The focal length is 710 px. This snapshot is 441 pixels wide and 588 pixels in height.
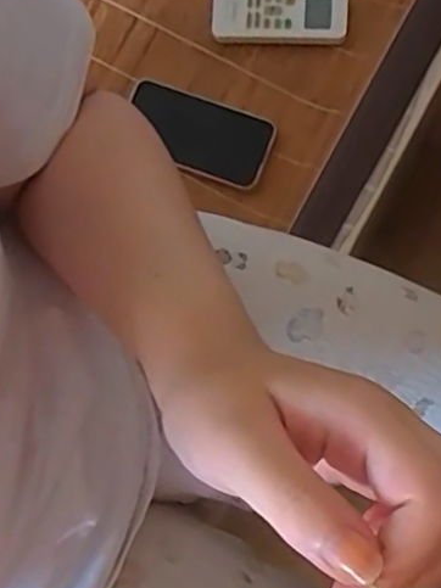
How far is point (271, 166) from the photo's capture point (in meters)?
0.702

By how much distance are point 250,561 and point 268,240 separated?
0.832 ft

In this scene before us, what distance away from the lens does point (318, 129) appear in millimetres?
692

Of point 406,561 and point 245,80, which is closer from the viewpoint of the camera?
point 406,561

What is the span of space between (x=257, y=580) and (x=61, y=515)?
19.1 centimetres

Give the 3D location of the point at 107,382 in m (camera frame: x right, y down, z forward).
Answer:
(-0.068, 0.056, 0.455)

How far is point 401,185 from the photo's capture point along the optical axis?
1.199m

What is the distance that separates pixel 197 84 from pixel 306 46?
113mm

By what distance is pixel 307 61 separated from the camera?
71.1cm

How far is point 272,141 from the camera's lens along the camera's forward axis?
2.306ft

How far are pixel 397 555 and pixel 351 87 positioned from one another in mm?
581

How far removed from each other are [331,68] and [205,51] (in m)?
0.126

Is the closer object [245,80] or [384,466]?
[384,466]

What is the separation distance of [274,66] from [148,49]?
129 millimetres

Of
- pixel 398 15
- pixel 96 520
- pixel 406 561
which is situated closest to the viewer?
pixel 406 561

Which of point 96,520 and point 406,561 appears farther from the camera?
point 96,520

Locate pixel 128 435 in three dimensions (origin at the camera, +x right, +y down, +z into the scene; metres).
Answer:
(-0.058, 0.092, 0.468)

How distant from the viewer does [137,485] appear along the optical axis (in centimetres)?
47.0

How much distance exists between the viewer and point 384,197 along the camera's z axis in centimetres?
121.3

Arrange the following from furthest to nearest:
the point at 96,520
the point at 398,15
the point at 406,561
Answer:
the point at 398,15
the point at 96,520
the point at 406,561

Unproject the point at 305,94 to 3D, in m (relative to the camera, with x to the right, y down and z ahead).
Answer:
(0.084, -0.193, 0.702)

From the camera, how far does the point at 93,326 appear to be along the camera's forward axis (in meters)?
0.449

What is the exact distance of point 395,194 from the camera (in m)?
1.208
